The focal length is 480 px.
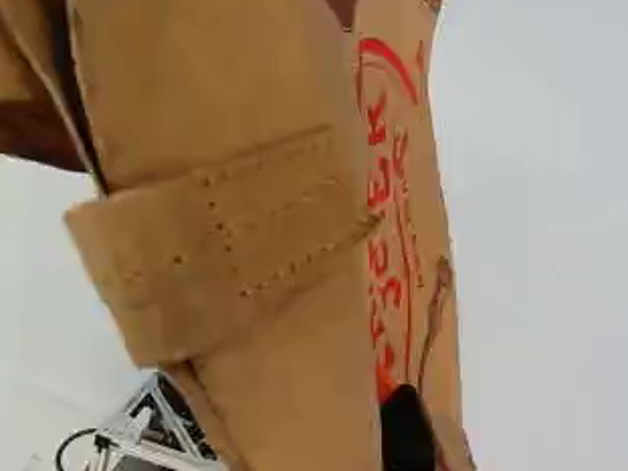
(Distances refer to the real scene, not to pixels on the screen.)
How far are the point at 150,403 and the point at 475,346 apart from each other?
2.576 ft

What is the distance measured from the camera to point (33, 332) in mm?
1349

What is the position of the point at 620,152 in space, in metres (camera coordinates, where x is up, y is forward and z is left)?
(0.183, 1.046, -0.678)

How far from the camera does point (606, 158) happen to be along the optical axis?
105.3 cm

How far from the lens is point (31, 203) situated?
1262 mm

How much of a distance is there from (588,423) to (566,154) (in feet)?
2.354

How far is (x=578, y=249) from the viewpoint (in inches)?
43.55

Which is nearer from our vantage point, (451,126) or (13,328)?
(451,126)

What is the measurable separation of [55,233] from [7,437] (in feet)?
2.213

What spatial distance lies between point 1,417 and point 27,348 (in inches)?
10.20

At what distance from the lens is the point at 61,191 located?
49.05 inches

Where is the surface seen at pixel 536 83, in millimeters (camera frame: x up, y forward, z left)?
(322, 1041, -474)

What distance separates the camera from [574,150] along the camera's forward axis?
3.475 feet

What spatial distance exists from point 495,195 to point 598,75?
0.318 meters

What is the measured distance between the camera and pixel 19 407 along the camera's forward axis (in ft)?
4.629

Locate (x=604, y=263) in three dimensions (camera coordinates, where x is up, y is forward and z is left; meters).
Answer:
(-0.067, 1.105, -0.693)

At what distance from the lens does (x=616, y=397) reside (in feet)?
3.857

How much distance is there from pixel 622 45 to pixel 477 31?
0.303 m

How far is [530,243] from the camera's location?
3.671ft
